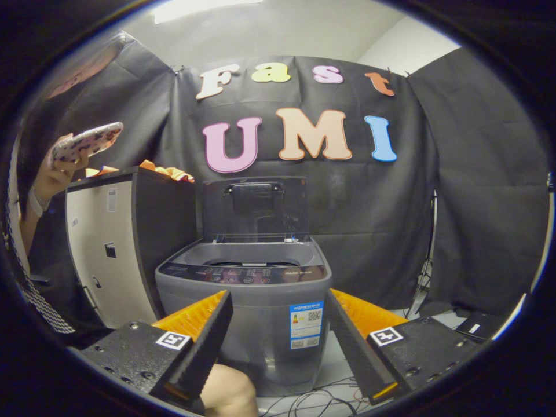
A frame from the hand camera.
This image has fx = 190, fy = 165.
> From end to end, how long is the lid? A rough figure will do.
I'd say 34 cm.
